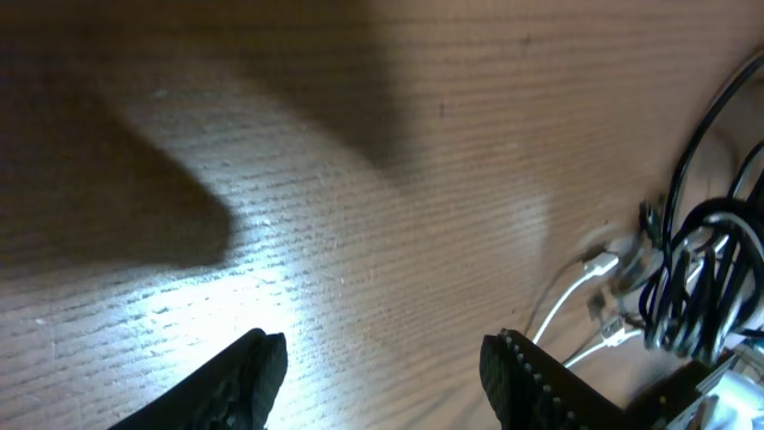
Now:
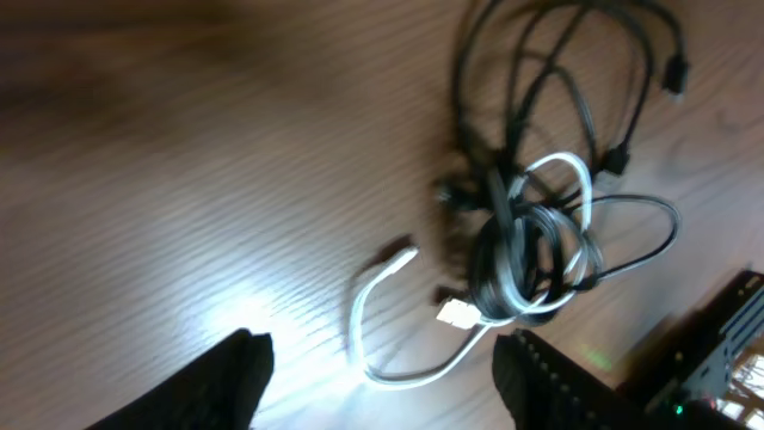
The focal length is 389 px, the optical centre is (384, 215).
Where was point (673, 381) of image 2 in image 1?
[662, 421]
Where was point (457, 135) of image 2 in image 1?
[675, 168]
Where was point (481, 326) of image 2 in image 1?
[592, 340]
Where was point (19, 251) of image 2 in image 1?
[393, 144]
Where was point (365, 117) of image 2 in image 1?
[648, 125]
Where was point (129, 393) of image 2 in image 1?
[379, 329]
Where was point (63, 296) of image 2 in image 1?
[394, 209]
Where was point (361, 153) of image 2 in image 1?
[627, 157]
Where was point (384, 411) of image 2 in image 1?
hidden
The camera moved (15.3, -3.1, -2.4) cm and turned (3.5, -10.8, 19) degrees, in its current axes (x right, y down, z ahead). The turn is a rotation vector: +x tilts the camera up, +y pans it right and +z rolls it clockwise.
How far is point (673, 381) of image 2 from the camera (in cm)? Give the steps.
Same point in image 1: (662, 421)
Lens distortion: small
Corrected for the turn = (662, 421) rotated by (-3.5, 10.8, -19) degrees = (877, 356)
Shift in x = 877 - 673 = 204 px
Pixels from centre = 877 - 384 = 493 px
Depth = (focal length × move right - pixels from centre × move ahead) / shift = (389 × 15.3 - 493 × (-2.4)) / 204 = (5951.7 - (-1183.2)) / 204 = 7134.9 / 204 = 35.0 cm
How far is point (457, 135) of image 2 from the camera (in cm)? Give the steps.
Same point in image 1: (675, 168)
Lens distortion: small
Corrected for the turn = (675, 168) rotated by (-3.5, 10.8, -19) degrees = (768, 65)
Shift in x = 768 - 457 = 311 px
Pixels from centre = 768 - 384 = 384 px
Depth = (focal length × move right - pixels from centre × move ahead) / shift = (389 × 15.3 - 384 × (-2.4)) / 311 = (5951.7 - (-921.6)) / 311 = 6873.3 / 311 = 22.1 cm
